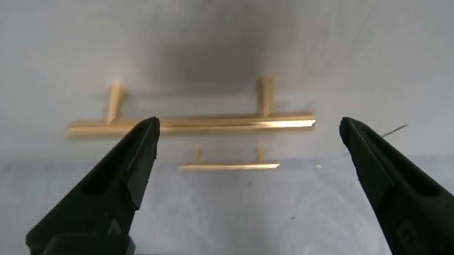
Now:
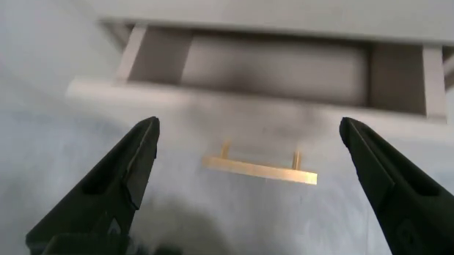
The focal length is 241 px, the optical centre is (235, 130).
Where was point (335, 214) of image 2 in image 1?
[339, 230]
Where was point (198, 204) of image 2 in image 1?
[158, 250]
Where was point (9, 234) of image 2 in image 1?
out of view
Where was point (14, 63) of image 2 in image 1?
out of view
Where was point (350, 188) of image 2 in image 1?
[351, 192]
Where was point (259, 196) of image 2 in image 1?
[237, 224]
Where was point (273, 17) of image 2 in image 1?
out of view
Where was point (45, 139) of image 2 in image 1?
out of view
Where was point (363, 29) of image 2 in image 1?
out of view
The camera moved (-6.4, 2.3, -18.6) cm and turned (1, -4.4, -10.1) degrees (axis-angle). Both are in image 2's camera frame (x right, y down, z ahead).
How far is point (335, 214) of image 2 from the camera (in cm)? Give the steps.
Match in image 1: (339, 230)
Lens distortion: small
Without the rotation = (339, 230) rotated by (-1, 4.4, 10.1) degrees = (342, 258)
Parallax in y = 258 − 214 = 44 px
Pixels from centre = 258 − 130 = 128 px
Depth = (focal length × move down − pixels from centre × move ahead) / parallax = (241 × 2.3 − 128 × (-18.6)) / 44 = (554.3 − (-2380.8)) / 44 = 2935.1 / 44 = 66.7 cm
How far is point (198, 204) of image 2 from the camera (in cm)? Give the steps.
Match in image 1: (158, 250)
Lens distortion: small
Without the rotation = (158, 250) rotated by (-1, 4.4, 10.1) degrees = (158, 239)
Parallax in x = 158 − 198 = -40 px
Pixels from centre = 158 − 235 = -77 px
Depth = (focal length × move right − pixels from centre × move ahead) / parallax = (241 × (-6.4) − (-77) × (-18.6)) / (-40) = (-1542.4 − 1432.2) / (-40) = -2974.6 / (-40) = 74.4 cm
